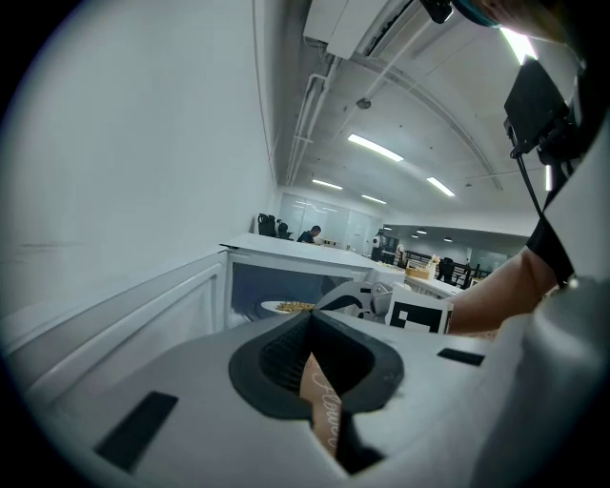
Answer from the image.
the surface at (228, 215) camera depth:
110.7 centimeters
the surface at (249, 256) camera depth:
27.6 centimeters
the surface at (377, 184) camera depth:
496.7 centimeters
